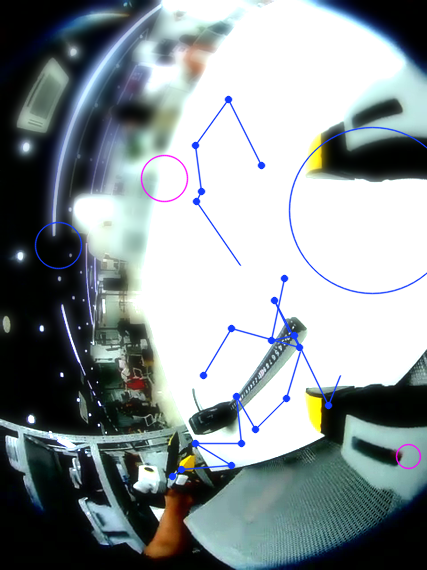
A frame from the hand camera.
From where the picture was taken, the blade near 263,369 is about 0.25 metres away.
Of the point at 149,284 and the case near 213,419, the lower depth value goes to the case near 213,419.
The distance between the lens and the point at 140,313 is 5.03 metres.
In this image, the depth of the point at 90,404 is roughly 4.06 metres.
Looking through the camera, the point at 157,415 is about 4.00 metres away.
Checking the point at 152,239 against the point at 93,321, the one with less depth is the point at 152,239.
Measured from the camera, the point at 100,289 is 5.54 metres away.
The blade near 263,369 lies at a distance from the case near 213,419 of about 0.16 metres.
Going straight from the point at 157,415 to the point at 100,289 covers 4.46 metres.
